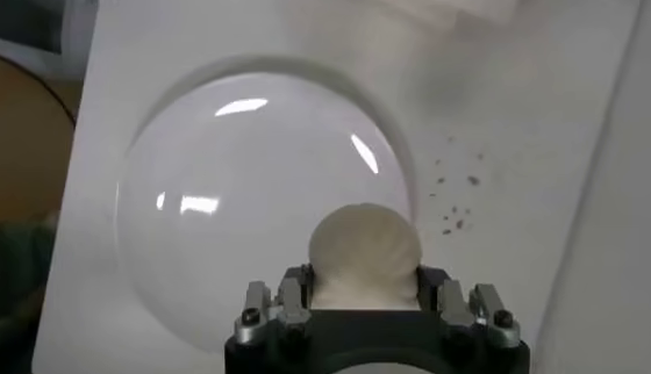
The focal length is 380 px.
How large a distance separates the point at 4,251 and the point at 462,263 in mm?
1066

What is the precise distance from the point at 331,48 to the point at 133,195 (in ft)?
0.859

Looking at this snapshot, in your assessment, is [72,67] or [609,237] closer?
[609,237]

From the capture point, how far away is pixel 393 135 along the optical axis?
1.435 ft

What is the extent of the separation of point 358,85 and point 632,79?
341 millimetres

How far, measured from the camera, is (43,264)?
1.039m

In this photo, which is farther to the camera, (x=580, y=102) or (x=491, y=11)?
(x=580, y=102)

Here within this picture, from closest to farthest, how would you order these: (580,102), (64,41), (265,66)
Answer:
(265,66) < (580,102) < (64,41)

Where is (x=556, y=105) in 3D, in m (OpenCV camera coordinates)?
(0.284, -0.101, 0.450)

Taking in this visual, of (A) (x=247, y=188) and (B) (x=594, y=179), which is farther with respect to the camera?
(B) (x=594, y=179)

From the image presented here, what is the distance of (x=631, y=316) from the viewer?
0.396m

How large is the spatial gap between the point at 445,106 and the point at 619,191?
0.769ft

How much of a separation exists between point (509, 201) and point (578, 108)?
0.472 ft

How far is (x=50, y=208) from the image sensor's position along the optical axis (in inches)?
45.09

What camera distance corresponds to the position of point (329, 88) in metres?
0.423

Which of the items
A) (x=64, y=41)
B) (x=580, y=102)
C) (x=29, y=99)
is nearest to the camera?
(x=580, y=102)

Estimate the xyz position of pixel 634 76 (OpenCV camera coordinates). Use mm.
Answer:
(379, -136, 441)

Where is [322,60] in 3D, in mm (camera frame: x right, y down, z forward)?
(-3, -139, 419)

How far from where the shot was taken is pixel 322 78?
1.382ft

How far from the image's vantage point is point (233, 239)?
1.426ft

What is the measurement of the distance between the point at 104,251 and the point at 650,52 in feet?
2.201

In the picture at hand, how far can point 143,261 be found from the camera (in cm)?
41.5

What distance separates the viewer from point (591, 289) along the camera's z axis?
0.449 metres
